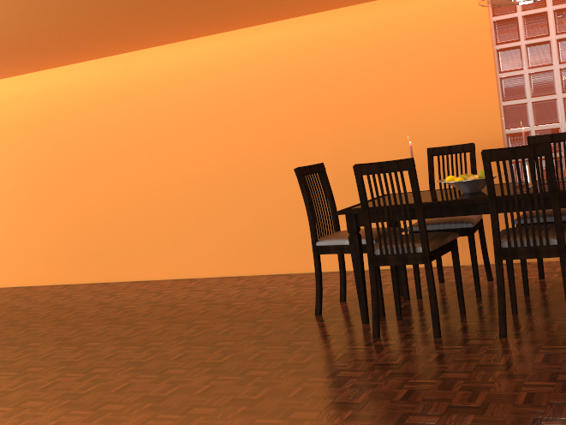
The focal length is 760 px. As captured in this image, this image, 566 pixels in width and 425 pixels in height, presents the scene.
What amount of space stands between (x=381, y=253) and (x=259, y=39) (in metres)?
2.46

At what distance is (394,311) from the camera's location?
3.94 meters

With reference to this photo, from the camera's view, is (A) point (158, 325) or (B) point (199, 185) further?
(B) point (199, 185)

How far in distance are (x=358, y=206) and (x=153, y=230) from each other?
262 centimetres

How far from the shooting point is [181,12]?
13.5 ft

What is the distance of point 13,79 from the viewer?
21.2ft

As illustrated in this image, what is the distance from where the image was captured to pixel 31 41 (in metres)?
4.46

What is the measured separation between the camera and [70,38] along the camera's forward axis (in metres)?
4.53

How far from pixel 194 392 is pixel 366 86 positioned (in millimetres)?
2675

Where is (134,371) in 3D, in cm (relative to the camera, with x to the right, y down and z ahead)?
(-67, 72, 350)

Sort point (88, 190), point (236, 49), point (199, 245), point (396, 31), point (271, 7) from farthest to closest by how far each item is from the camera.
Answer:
point (88, 190) → point (199, 245) → point (236, 49) → point (396, 31) → point (271, 7)

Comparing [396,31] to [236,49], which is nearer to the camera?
[396,31]

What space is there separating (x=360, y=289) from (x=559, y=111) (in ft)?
5.92

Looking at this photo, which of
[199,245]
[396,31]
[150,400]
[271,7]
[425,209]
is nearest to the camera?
[150,400]

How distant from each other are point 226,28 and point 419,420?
3.14 metres

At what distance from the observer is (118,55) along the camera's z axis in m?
5.93

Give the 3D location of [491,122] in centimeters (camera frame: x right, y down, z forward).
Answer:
(131, -57, 471)

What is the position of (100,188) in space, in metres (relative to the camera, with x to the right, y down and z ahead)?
(-1.47, -0.19, 6.20)

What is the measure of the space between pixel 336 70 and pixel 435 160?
3.00 feet

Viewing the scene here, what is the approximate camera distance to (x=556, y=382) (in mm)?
2595

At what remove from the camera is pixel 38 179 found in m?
6.48

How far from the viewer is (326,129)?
5222mm

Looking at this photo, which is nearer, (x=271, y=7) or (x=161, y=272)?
(x=271, y=7)
